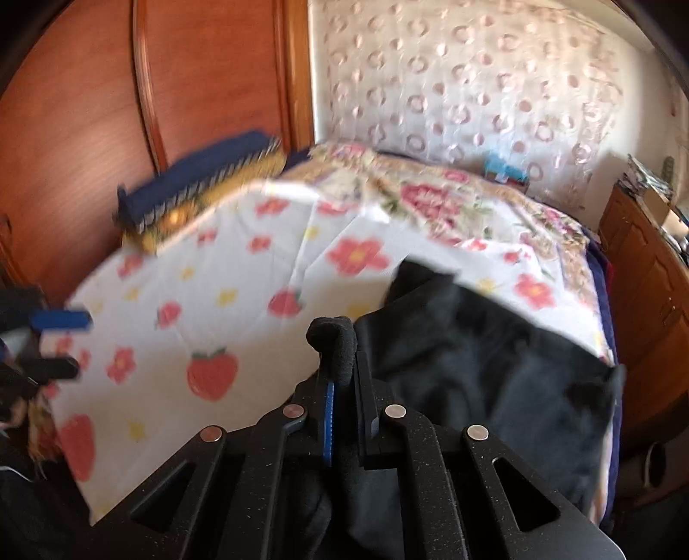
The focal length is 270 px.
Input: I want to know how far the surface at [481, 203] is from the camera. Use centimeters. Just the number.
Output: 97.9
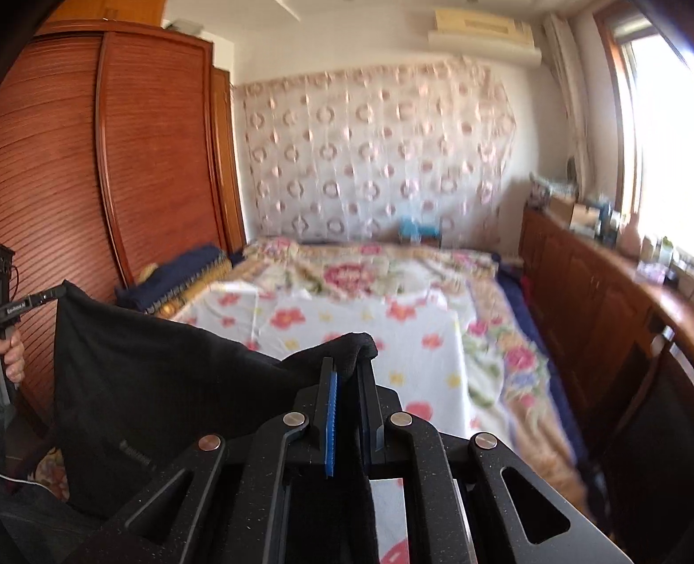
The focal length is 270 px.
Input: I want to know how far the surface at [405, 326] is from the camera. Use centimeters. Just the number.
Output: 48.2
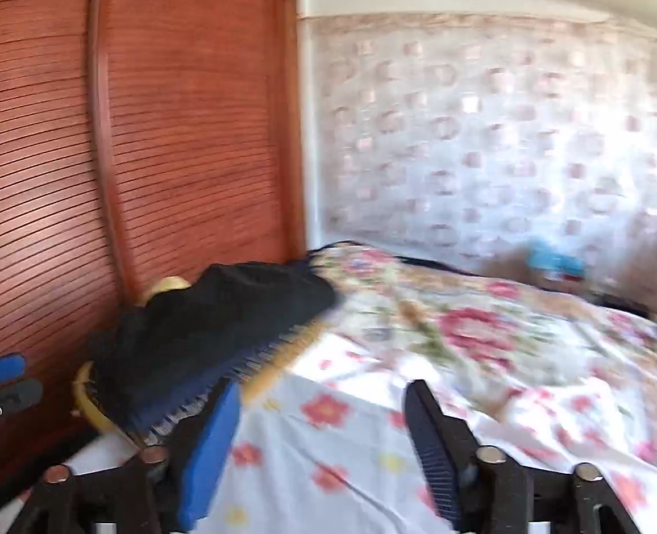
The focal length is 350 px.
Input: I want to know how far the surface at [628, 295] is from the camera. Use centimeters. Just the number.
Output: 143.1
